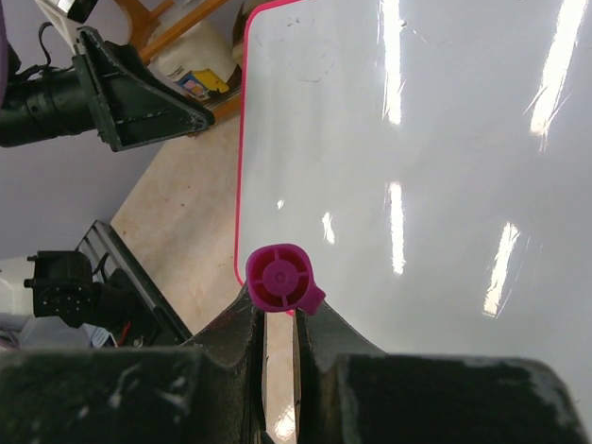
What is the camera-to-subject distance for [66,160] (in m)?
0.719

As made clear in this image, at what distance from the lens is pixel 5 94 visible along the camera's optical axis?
0.327m

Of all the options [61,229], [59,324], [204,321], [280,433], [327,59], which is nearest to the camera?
[327,59]

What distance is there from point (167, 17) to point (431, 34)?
543 millimetres

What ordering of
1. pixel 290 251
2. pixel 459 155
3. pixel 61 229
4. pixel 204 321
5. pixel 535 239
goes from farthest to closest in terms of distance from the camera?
pixel 61 229 → pixel 204 321 → pixel 459 155 → pixel 535 239 → pixel 290 251

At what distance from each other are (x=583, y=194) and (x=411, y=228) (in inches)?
4.11

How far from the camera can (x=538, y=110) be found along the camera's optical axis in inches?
8.21

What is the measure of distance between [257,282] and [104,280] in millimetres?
622

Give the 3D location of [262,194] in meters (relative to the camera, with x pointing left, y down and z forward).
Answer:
(0.035, -0.029, 0.387)

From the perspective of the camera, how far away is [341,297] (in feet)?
1.079

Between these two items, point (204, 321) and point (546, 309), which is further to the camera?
point (204, 321)

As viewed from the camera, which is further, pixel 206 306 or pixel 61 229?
pixel 61 229

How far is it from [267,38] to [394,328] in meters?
0.278

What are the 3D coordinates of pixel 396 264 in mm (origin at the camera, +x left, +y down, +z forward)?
(-77, 33, 286)

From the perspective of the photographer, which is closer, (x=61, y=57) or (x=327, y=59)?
(x=327, y=59)

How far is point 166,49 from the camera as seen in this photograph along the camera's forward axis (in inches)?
23.30

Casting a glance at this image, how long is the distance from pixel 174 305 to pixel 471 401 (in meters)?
0.544

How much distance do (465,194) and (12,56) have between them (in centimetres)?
38.6

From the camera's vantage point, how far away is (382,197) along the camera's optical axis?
0.287 m

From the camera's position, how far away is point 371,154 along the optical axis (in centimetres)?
28.9

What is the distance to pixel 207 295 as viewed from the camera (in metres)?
0.502

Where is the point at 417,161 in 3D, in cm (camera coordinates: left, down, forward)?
(-8.6, -4.3, 26.3)

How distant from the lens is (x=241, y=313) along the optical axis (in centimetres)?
9.9
